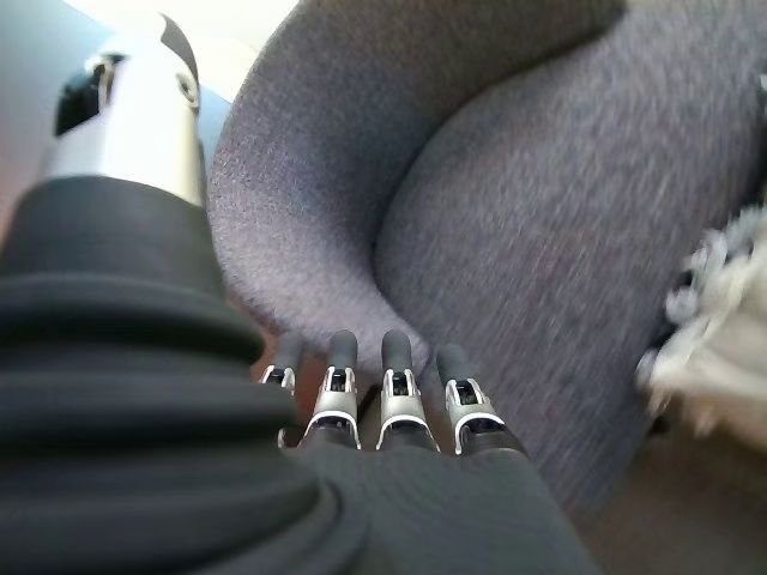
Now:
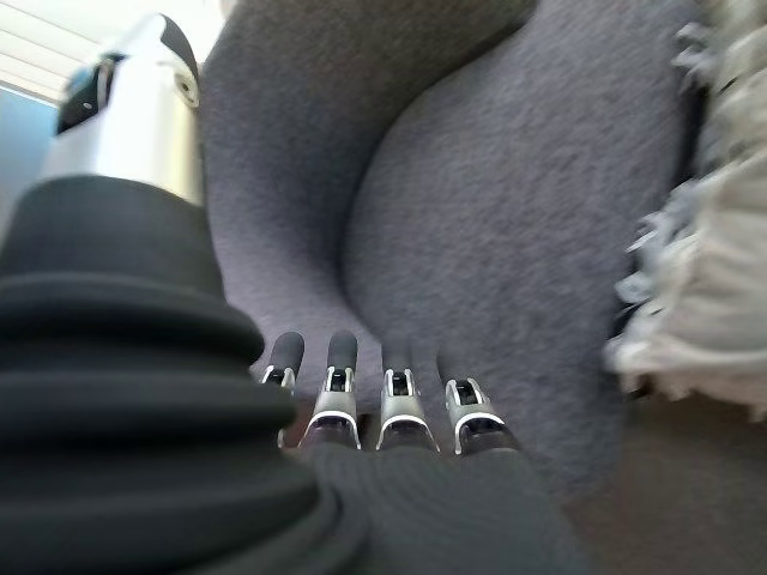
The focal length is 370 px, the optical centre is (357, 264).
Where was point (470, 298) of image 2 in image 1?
[506, 291]
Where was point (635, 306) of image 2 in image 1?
[679, 322]
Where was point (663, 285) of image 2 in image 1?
[712, 306]
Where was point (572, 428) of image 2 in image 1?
[589, 429]
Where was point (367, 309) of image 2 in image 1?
[395, 290]
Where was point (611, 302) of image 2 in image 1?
[655, 313]
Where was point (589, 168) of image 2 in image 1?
[656, 176]
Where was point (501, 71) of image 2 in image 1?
[579, 71]
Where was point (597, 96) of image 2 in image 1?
[677, 106]
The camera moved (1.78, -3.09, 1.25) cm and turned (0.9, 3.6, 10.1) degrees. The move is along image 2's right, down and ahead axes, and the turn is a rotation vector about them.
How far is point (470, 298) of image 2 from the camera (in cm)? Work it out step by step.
Same point in image 1: (506, 291)
Lens distortion: small
With the camera's turn undone = (506, 291) rotated by (-0.9, -3.6, -10.1) degrees = (483, 272)
Disparity in y = 272 - 298 = -26 px
Pixels from centre = 272 - 264 = 8 px
Depth = (focal length * move down - pixels from centre * move ahead) / disparity = (370 * (-3.09) - 8 * 1.25) / (-26) = (-1143.3 - 10) / (-26) = -1153.3 / (-26) = 44.4 cm
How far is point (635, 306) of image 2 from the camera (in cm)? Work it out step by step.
Same point in image 1: (679, 322)
Lens distortion: too large to triangulate
Depth ≈ 35.3 cm
